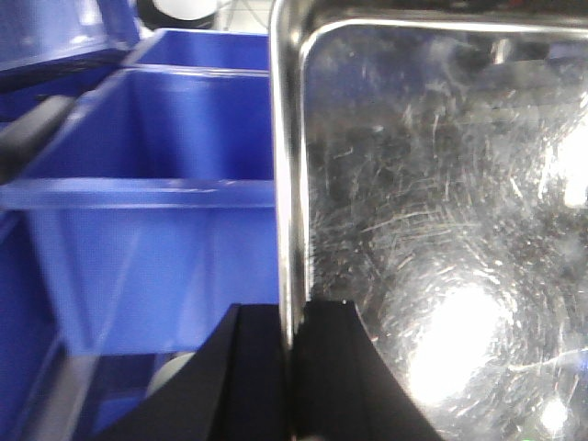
Depth-wise, of the scratched silver tray at column 432, row 211 and the spot at column 277, row 82, the nearer is the spot at column 277, row 82.
The depth of the spot at column 539, row 152 is 18.3 cm.
The spot at column 481, row 319 has a depth from the camera of 18.5 cm.
The range from the camera to the spot at column 492, row 197 is 18.6 cm.
The camera sees the spot at column 158, row 238 at a depth of 35.1 cm.
